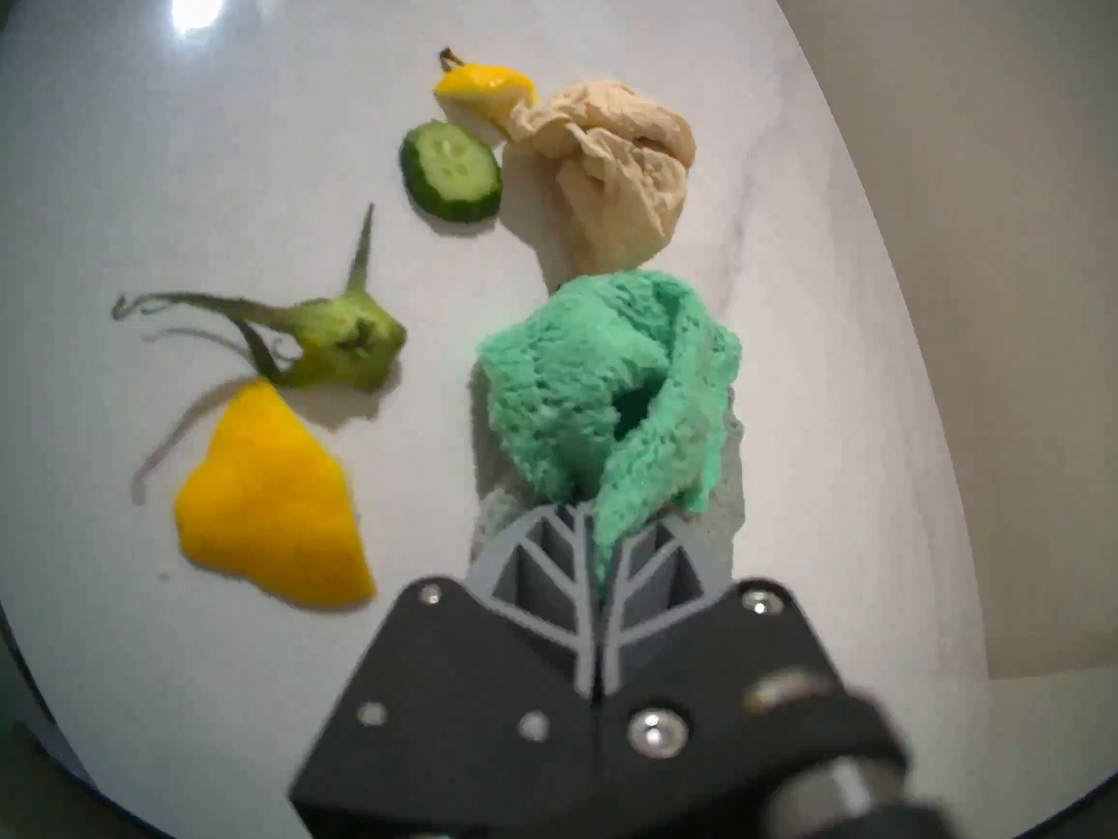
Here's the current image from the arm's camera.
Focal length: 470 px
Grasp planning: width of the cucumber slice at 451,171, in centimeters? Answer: The cucumber slice at 451,171 measures 2.6 cm across.
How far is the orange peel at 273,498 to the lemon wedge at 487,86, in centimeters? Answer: The 3D distance between the orange peel at 273,498 and the lemon wedge at 487,86 comes to 11.7 cm.
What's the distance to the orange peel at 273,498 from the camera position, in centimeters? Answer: The distance from the camera to the orange peel at 273,498 is 6.9 cm.
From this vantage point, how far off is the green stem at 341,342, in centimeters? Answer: The range from the camera to the green stem at 341,342 is 8.1 cm.
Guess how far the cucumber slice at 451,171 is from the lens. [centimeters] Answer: Looking through the camera, the cucumber slice at 451,171 is about 11.3 cm away.
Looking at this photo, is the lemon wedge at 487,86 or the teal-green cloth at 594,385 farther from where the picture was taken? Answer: Of the lemon wedge at 487,86 and the teal-green cloth at 594,385, the camera is farther from the lemon wedge.
